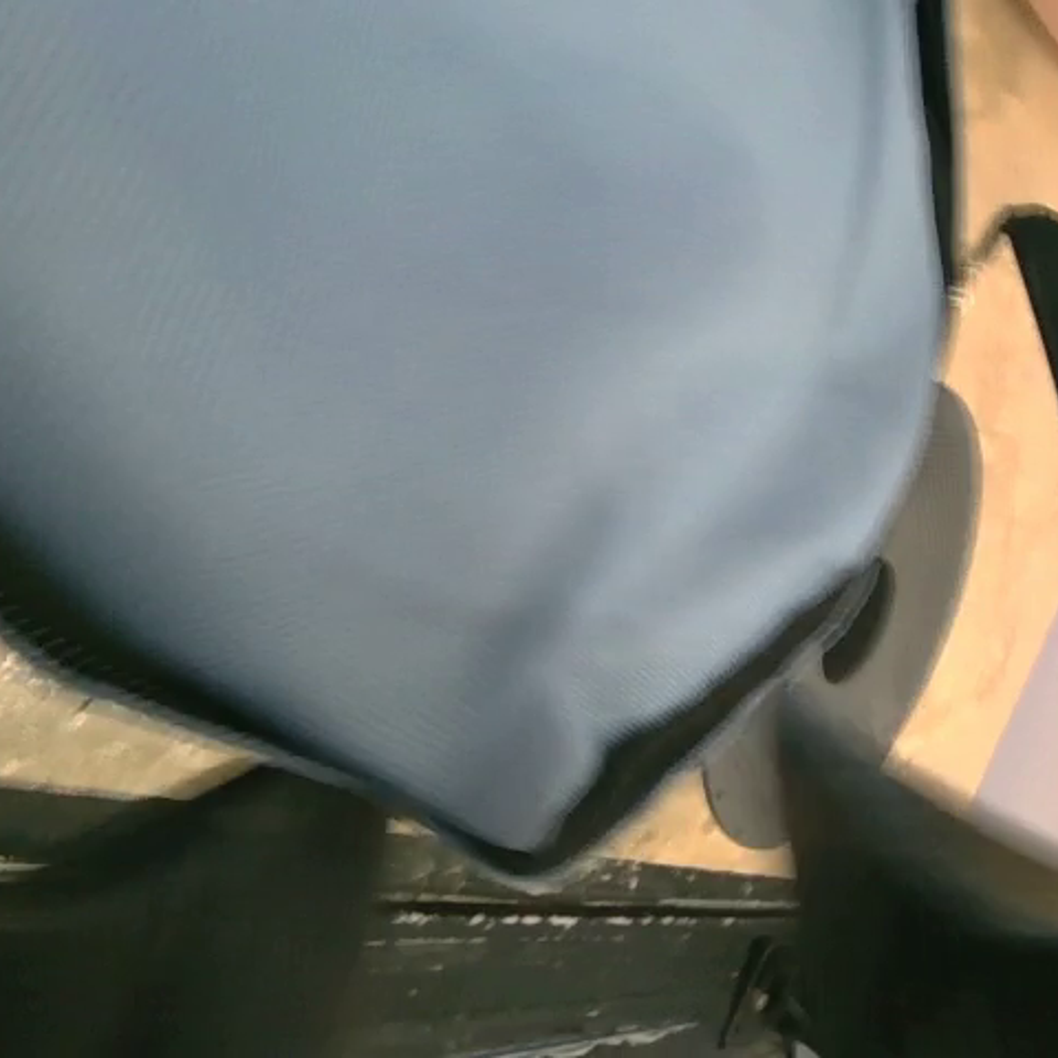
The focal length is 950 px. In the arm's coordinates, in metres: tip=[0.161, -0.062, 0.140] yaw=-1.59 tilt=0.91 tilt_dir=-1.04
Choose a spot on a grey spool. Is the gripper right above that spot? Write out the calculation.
Grey spool: at (860, 682)
Going straight down, the gripper lands at: (192, 479)
Offset right in the image ≈ 0.237 m
Offset up in the image ≈ -0.140 m
Image right, in the arm's axes = (cos(yaw), sin(yaw)) = (cos(-1.59), sin(-1.59)) = (-0.019, -1.000)
Image up, in the arm's axes = (-sin(yaw), cos(yaw)) = (1.000, -0.019)
Move = offset right × image right + offset up × image up = 0.237 × (-0.019, -1.000) + (-0.140) × (1.000, -0.019) = (-0.145, -0.234) m
New position = tip + move = (0.161, -0.062) + (-0.145, -0.234) = (0.016, -0.296) m
Length of the move = √((-0.145)² + (-0.234)²) = 0.275 m
Lined up (within 0.02 m)? 0.275 ≥ 0.02, so no
